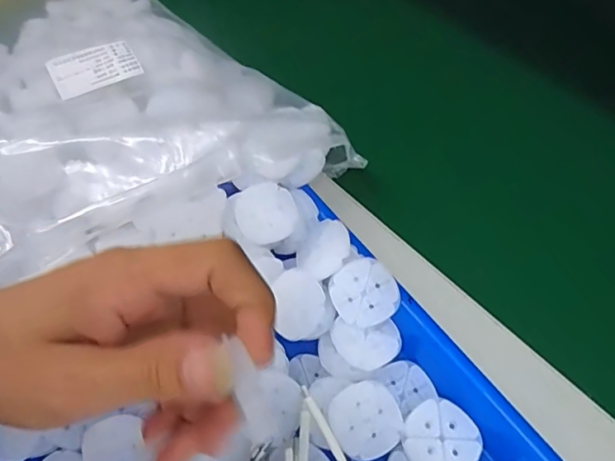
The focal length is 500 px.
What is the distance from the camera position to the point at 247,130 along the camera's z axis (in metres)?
0.293

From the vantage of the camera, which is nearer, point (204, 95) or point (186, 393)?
point (186, 393)

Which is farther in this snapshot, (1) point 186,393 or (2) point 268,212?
(2) point 268,212

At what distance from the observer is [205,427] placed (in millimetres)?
198

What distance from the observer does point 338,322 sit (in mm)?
290

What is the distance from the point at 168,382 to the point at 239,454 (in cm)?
10.9

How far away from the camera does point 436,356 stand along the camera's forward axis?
299mm

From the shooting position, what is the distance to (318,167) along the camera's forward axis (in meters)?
0.319

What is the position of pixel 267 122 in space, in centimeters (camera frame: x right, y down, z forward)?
(-2.5, -6.7, 30.8)

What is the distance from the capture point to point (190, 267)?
0.572ft

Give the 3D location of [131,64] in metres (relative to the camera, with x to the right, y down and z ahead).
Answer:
(-0.128, -0.121, 0.352)

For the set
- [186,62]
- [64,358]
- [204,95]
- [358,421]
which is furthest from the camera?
[186,62]

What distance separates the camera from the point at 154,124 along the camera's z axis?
0.303 m

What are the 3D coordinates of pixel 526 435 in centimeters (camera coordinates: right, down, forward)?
(10.9, 10.3, 27.1)

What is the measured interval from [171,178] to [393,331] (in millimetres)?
148

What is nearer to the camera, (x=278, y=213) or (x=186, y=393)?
(x=186, y=393)

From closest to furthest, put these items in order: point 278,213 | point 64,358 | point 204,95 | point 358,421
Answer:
point 64,358
point 358,421
point 278,213
point 204,95

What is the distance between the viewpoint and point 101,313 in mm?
171

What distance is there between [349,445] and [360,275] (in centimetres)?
8.7

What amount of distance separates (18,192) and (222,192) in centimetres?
12.9

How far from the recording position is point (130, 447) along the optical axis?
27.1 cm

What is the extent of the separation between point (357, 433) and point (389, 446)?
0.055ft

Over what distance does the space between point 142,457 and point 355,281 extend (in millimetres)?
148
